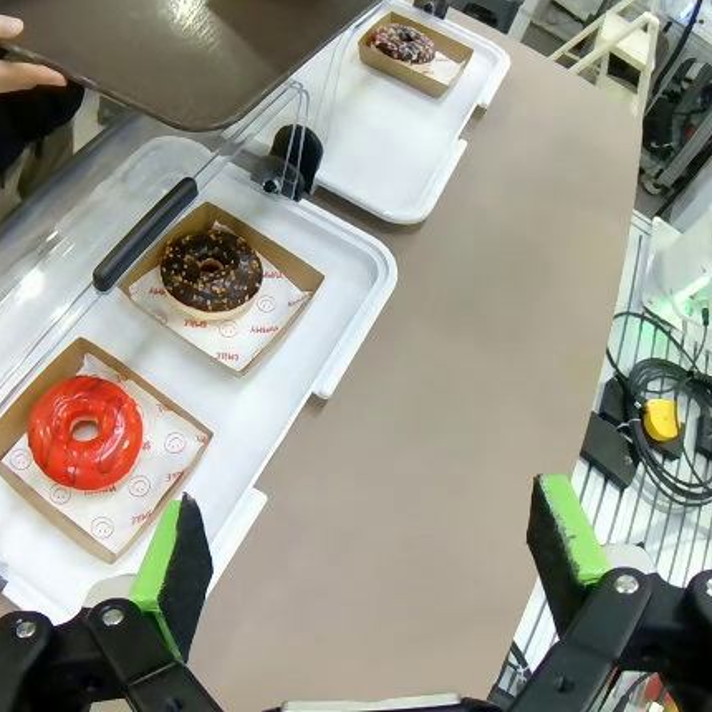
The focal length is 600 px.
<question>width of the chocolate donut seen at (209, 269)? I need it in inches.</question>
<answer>3.5in.</answer>
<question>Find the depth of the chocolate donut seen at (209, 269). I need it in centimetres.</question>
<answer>52.8cm.</answer>
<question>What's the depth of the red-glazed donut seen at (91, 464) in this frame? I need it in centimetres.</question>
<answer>42.0cm.</answer>
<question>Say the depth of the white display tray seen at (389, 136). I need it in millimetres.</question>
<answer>707mm.</answer>
